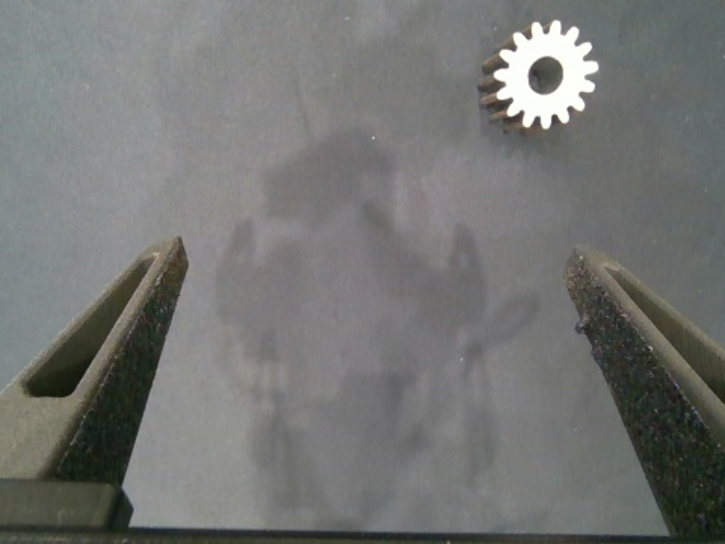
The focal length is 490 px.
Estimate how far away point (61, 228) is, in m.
0.24
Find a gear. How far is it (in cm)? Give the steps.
Pixel: (538, 70)
Edges: (507, 41), (570, 117)
Span in the image = √((570 - 507)² + (117 - 41)²) = 99 px
Real span ≈ 4.1 cm
Depth = focal length × real span / span in the image = 490 × 4.1 / 99 = 20.3 cm
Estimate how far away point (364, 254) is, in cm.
24.4
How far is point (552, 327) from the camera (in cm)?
25.2
